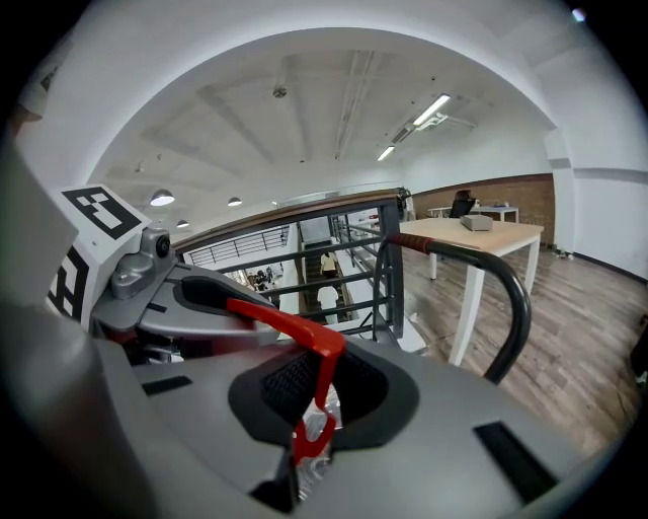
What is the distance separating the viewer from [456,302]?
120.3cm

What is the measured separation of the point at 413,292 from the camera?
1.60 meters

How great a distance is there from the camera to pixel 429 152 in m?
4.07

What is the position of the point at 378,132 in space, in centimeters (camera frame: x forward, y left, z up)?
(394.4, -172.3, 409.9)

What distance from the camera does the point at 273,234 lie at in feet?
22.68

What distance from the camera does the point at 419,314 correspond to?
121.8cm

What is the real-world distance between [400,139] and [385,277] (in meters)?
4.62

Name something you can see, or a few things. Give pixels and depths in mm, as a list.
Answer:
- railing [387,269]: 796 mm

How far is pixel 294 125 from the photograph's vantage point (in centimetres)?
336.5

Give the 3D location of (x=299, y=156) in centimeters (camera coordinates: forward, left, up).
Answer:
(531.0, 101.3, 403.9)

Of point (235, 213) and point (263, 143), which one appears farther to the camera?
point (235, 213)

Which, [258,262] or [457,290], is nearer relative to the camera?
[258,262]

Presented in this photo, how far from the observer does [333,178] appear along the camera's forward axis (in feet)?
19.42

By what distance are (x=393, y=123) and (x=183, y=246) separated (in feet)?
18.31

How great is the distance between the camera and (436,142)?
359.5 centimetres

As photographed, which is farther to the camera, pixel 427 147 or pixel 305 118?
pixel 427 147

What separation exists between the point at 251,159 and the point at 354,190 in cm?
422.7

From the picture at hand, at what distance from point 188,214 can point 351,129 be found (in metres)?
7.79
